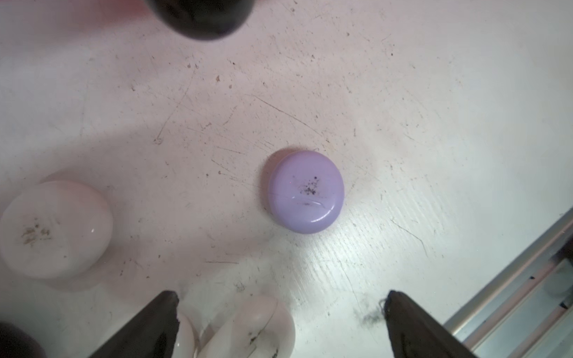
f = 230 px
Prompt: Give the depth of the desk at 416,112 relative to the camera. I need it in cm. Use a full sentence.
Response: In this image, the depth of the desk at 416,112 is roughly 18.2 centimeters.

Prompt: Give the depth of the point at 517,255 relative to the camera. I need it in cm. Use a full sentence.
Response: In this image, the depth of the point at 517,255 is roughly 18.7 centimeters.

Prompt: Give the depth of the point at 80,155 relative to the camera. I need it in cm. Use a full sentence.
Response: In this image, the depth of the point at 80,155 is roughly 13.8 centimeters.

Prompt: Give the depth of the point at 449,50 relative to the camera. I need it in cm. Use a full sentence.
Response: In this image, the depth of the point at 449,50 is roughly 19.2 centimeters.

